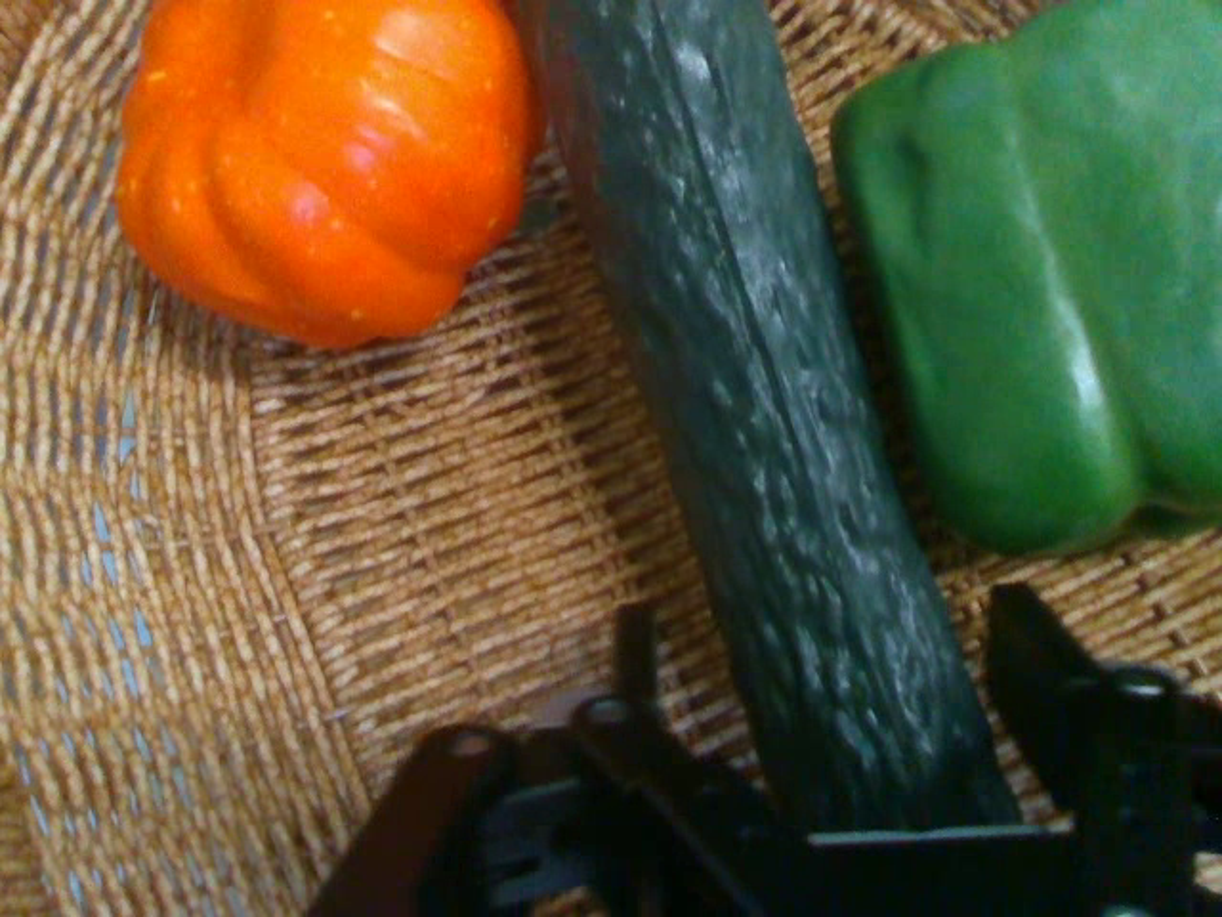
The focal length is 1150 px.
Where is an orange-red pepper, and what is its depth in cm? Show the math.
Pixel: (316, 153)
Edge pixels: (119, 173), (524, 173)
Apparent span = 524 - 119 = 405 px
Physical span: about 7.0 cm
Depth = focal length * physical span / apparent span = 1150 * 7.0 / 405 = 19.9 cm
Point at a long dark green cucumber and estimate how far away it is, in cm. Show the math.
Pixel: (764, 383)
Edge pixels: (667, 447), (865, 384)
Apparent span = sqrt((865 - 667)^2 + (447 - 384)^2) = 208 px
Physical span: about 3.2 cm
Depth = focal length * physical span / apparent span = 1150 * 3.2 / 208 = 17.7 cm
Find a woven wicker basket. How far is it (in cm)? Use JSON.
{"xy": [172, 631], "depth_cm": 22.0}
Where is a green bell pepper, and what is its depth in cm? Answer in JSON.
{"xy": [1041, 285], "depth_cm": 16.5}
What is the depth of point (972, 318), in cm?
16.9
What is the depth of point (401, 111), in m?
0.18
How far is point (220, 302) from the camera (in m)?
0.20
